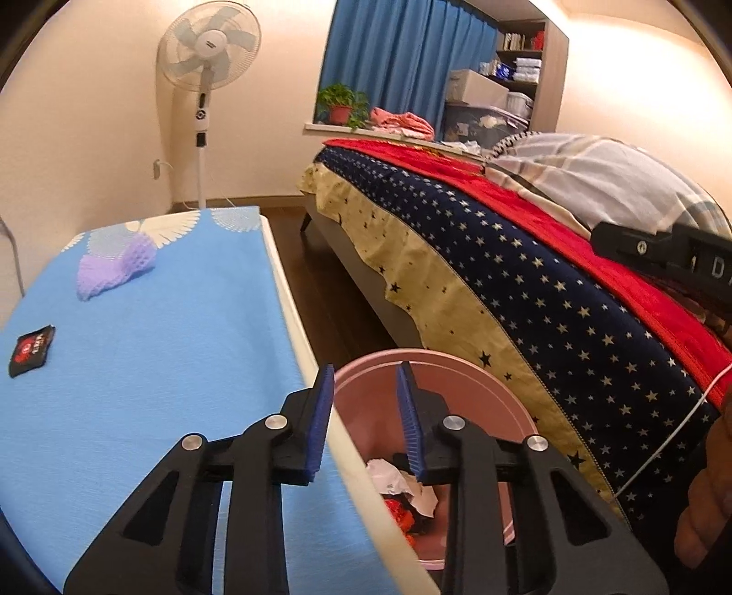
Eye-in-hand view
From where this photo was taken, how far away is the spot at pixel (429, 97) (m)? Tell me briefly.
1.982 meters.

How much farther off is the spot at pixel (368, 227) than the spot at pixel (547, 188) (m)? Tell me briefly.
0.256 meters farther.

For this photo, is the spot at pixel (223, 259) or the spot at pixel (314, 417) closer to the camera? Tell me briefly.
Looks like the spot at pixel (314, 417).

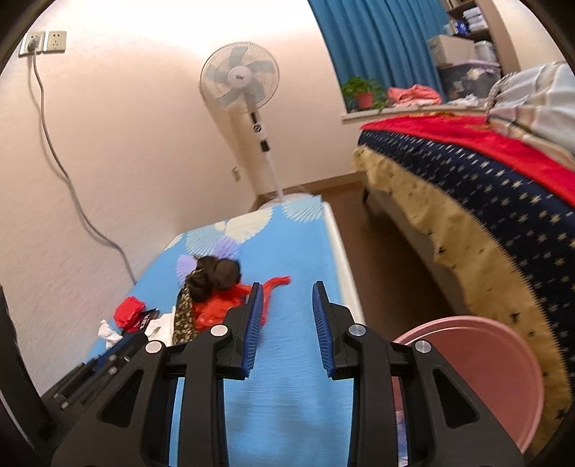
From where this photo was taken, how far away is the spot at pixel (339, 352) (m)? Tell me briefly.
0.069 meters.

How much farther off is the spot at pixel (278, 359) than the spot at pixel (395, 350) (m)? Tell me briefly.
0.145 meters farther.

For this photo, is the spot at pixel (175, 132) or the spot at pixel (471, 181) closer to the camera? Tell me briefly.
Looks like the spot at pixel (471, 181).

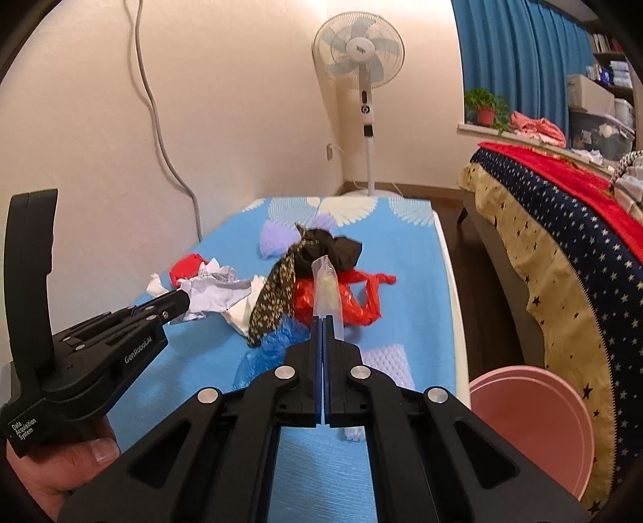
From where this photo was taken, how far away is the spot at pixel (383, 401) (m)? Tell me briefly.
0.064 meters.

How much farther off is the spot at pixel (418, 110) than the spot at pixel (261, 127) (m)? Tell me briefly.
0.538 meters farther.

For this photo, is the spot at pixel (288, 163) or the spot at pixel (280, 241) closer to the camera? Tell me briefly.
Looks like the spot at pixel (280, 241).

